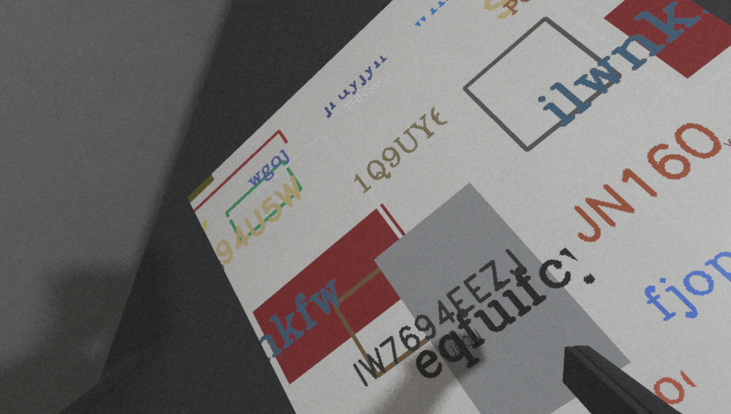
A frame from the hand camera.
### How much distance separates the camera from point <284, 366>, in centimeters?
approximately 16 cm

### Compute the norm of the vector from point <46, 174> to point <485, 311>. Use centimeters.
approximately 50 cm

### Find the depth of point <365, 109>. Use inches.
approximately 7 in

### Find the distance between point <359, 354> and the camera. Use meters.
approximately 0.15 m

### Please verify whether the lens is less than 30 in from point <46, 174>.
yes

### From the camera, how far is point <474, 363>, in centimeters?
approximately 13 cm

